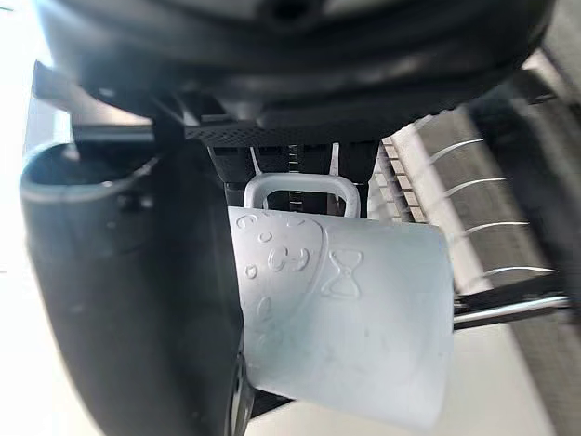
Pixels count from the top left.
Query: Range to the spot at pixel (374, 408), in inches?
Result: ~2.8in
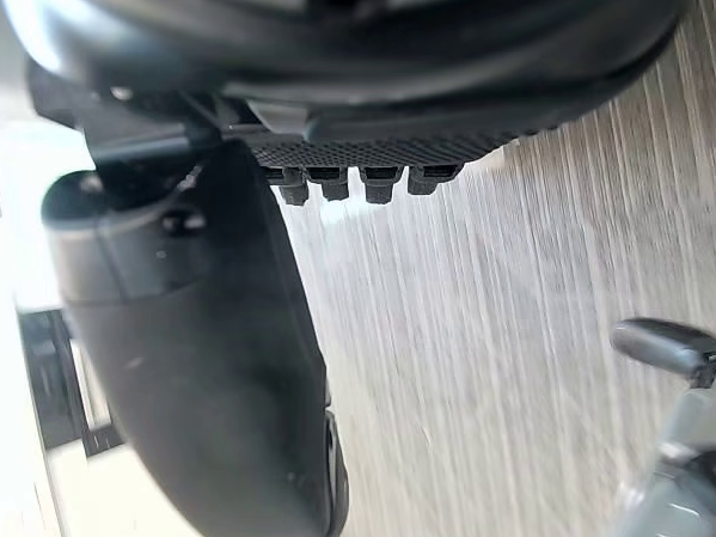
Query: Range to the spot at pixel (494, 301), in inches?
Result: ~28.1in
